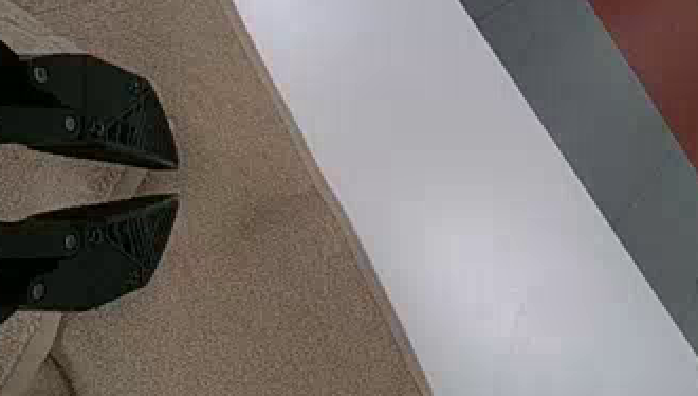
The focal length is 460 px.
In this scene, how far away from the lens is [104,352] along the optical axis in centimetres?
20.7

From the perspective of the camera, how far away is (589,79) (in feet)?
5.463

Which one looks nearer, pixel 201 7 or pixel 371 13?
pixel 201 7

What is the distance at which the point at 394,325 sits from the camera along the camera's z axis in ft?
0.907

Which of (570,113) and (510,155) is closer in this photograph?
(510,155)

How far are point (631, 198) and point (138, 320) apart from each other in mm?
1793

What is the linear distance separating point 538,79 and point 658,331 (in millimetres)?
1333

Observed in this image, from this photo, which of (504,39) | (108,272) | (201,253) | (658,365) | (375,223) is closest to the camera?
(108,272)

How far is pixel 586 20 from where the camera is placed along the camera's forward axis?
1.727m

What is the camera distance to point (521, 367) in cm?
32.4

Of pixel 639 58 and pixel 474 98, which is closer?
pixel 474 98

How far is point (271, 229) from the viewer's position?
255mm

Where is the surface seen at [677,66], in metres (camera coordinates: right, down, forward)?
(1.365, -0.547, 1.920)

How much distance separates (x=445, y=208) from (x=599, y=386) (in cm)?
18.1

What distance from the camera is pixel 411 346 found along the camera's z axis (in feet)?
0.961

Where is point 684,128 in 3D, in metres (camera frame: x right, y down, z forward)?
(1.336, -0.280, 1.853)

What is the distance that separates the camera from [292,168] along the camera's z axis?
269 millimetres

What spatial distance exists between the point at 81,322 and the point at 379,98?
0.722 ft

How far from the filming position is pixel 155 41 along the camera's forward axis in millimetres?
251

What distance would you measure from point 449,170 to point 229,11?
7.11 inches

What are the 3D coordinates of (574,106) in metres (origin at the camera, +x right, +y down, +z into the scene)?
(0.780, -0.317, 1.602)

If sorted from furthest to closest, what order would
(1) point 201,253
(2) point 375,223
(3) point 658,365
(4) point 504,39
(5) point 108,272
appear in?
(4) point 504,39
(3) point 658,365
(2) point 375,223
(1) point 201,253
(5) point 108,272
